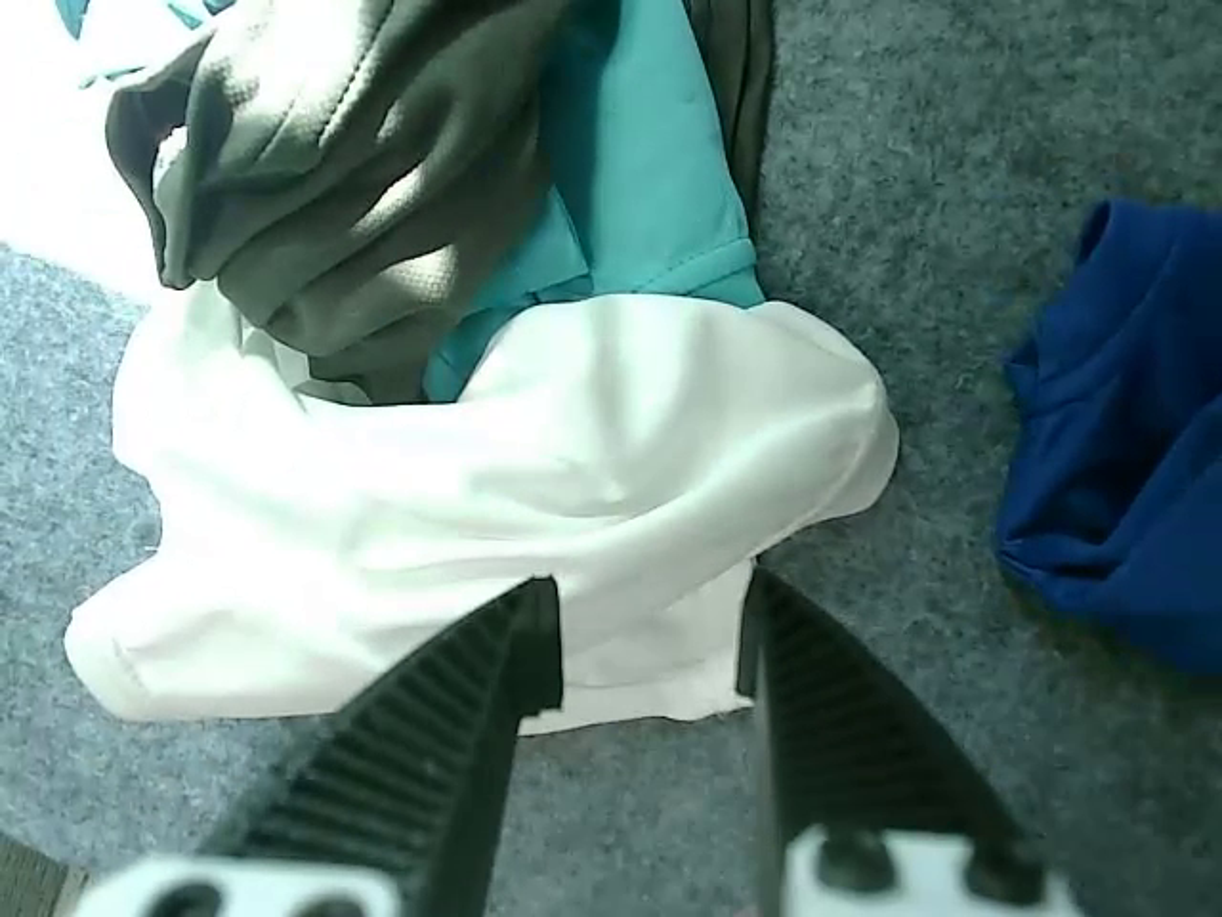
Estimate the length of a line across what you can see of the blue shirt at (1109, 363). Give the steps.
Actual size ≈ 11.1 cm
Edges: (1109, 201), (1109, 627)
Apparent size = 627 - 201 = 426 px
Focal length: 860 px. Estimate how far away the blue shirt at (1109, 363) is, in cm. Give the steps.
Distance = focal length · actual size / apparent size = 860 · 11.1 / 426 = 22.4 cm
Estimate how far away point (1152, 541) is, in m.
0.217
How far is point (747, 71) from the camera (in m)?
0.249
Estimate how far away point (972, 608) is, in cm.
25.6
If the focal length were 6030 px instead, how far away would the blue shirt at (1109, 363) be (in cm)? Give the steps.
Distance = focal length · actual size / apparent size = 6030 · 11.1 / 426 = 157.1 cm
